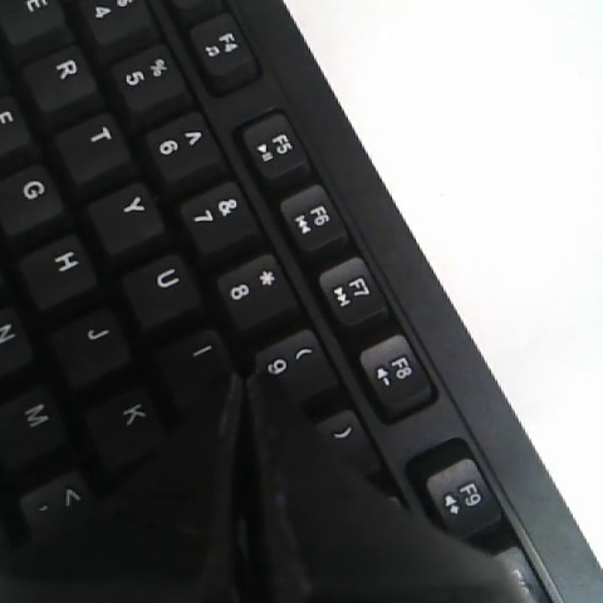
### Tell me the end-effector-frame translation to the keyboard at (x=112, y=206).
left: 30 mm / up: 39 mm / forward: 40 mm

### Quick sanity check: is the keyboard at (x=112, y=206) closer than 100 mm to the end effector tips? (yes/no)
yes

